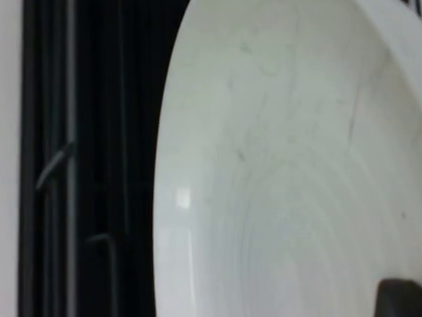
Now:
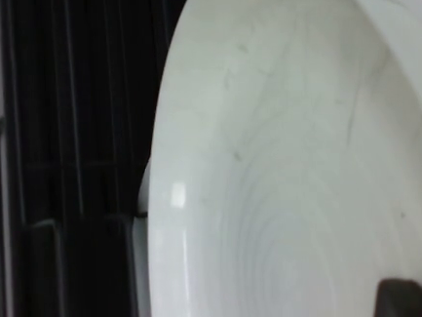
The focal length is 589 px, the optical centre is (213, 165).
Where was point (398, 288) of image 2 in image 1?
on the gripper
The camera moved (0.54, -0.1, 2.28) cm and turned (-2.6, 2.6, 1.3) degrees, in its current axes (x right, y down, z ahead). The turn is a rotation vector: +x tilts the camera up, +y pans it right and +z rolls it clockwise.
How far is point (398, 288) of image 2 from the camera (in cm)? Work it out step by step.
Match in image 1: it moves with the camera, so can't triangulate
Estimated depth: about 11.1 cm
